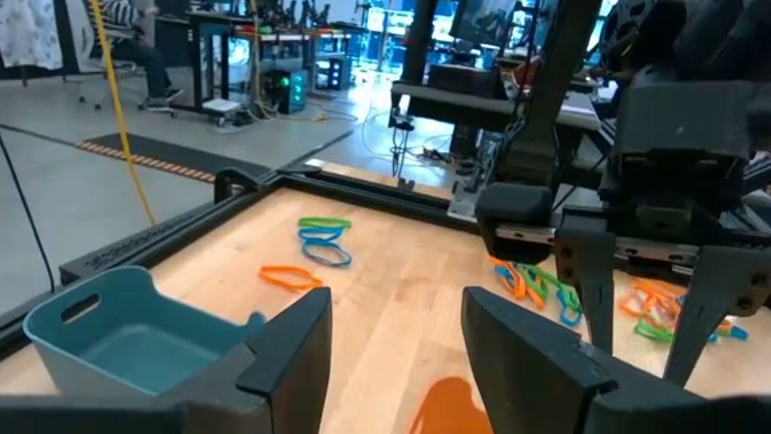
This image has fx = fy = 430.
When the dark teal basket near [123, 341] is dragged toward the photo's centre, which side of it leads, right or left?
Right
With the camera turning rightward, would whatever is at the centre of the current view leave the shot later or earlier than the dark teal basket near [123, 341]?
Later
